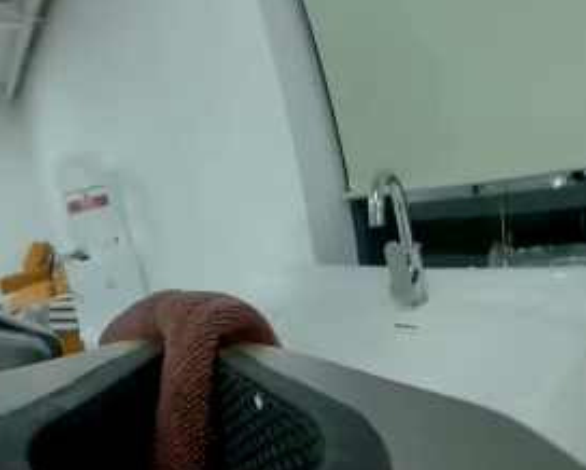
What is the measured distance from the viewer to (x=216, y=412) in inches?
3.92

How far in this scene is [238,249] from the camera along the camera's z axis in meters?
1.061

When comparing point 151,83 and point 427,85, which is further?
point 151,83

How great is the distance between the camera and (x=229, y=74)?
86.6 centimetres

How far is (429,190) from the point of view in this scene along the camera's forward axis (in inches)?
32.13

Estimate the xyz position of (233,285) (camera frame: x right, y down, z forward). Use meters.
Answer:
(-0.197, 0.178, 1.126)

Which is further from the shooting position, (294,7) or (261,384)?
(294,7)

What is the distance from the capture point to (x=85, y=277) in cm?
118.2

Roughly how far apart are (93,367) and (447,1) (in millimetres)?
889

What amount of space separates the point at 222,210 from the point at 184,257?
0.329m

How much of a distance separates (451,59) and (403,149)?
0.237 m

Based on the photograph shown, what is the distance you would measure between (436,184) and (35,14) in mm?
2506

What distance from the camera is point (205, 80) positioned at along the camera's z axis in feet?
3.024

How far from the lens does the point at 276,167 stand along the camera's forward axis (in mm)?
885

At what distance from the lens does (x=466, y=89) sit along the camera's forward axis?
26.87 inches

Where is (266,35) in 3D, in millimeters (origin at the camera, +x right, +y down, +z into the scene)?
(-43, -515, 760)

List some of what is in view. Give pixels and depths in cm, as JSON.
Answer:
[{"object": "cloth", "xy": [184, 432], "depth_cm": 9.2}]
